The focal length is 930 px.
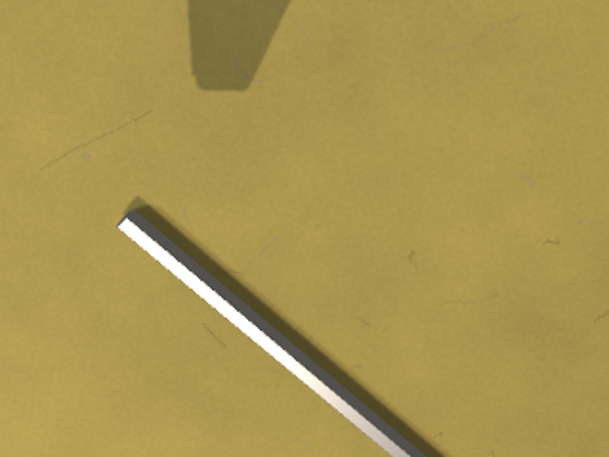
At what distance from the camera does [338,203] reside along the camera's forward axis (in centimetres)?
16.5

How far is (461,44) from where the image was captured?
151 millimetres

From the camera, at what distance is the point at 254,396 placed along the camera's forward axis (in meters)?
0.18

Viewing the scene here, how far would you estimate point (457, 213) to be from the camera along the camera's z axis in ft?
0.54

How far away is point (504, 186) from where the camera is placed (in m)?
0.16

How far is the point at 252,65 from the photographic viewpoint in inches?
6.14
